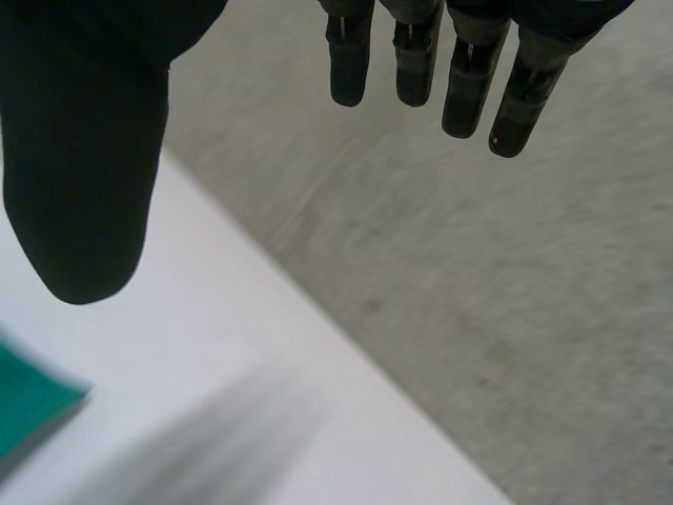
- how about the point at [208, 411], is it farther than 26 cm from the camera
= Yes.
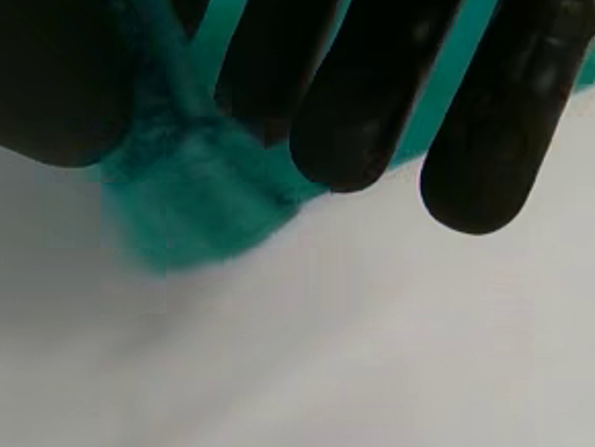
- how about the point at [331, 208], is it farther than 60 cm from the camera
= No.
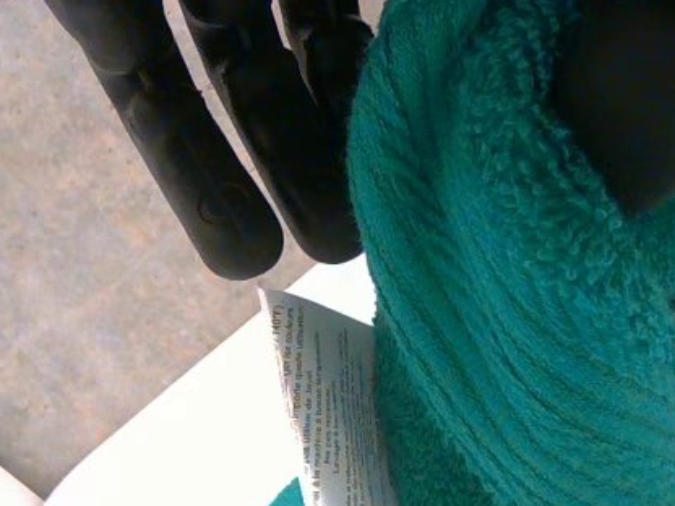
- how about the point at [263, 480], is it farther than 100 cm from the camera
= No.
